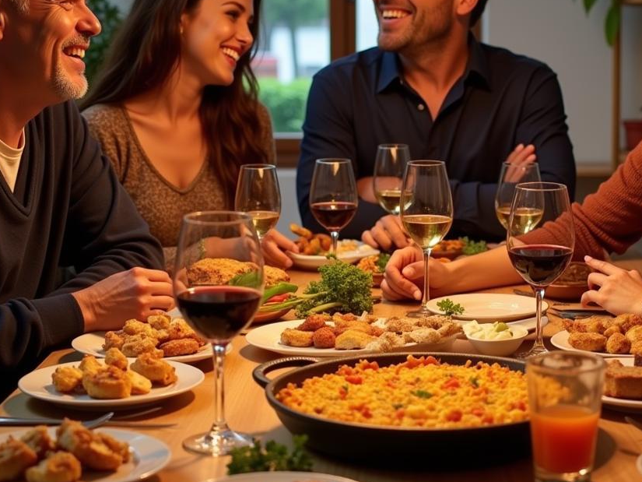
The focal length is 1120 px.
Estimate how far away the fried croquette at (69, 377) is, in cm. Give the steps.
Opposite edges: (67, 363), (67, 394)
Real span ≈ 4.1 cm
Span in the image = 394 - 363 = 31 px
Depth = focal length · real span / span in the image = 1120 · 4.1 / 31 = 148.1 cm
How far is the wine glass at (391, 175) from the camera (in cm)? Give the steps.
Opposite edges: (399, 144), (386, 213)
Real span ≈ 15.8 cm
Span in the image = √((399 - 386)² + (213 - 144)²) = 70 px
Depth = focal length · real span / span in the image = 1120 · 15.8 / 70 = 252.8 cm
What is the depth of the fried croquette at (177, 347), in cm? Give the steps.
Opposite edges: (161, 350), (200, 344)
Real span ≈ 5.9 cm
Span in the image = √((200 - 161)² + (350 - 344)²) = 39 px
Depth = focal length · real span / span in the image = 1120 · 5.9 / 39 = 169.4 cm
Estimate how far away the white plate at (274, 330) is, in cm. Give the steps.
Opposite edges: (246, 333), (446, 345)
Real span ≈ 30.3 cm
Span in the image = √((446 - 246)² + (345 - 333)²) = 200 px
Depth = focal length · real span / span in the image = 1120 · 30.3 / 200 = 169.7 cm
